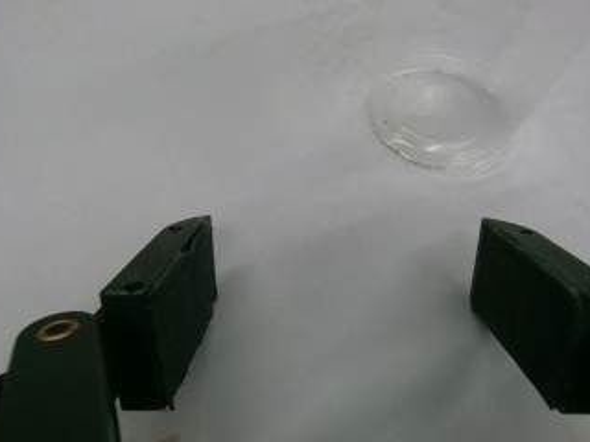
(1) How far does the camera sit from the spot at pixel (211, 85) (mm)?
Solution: ~140 millimetres
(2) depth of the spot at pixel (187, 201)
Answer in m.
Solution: ~0.116 metres
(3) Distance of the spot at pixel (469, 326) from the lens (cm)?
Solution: ~9.7 centimetres
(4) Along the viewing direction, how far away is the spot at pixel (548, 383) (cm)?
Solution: ~6.4 centimetres
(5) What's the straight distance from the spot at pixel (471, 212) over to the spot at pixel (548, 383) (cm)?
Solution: ~5.8 centimetres
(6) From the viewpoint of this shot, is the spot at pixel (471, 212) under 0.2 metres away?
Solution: Yes
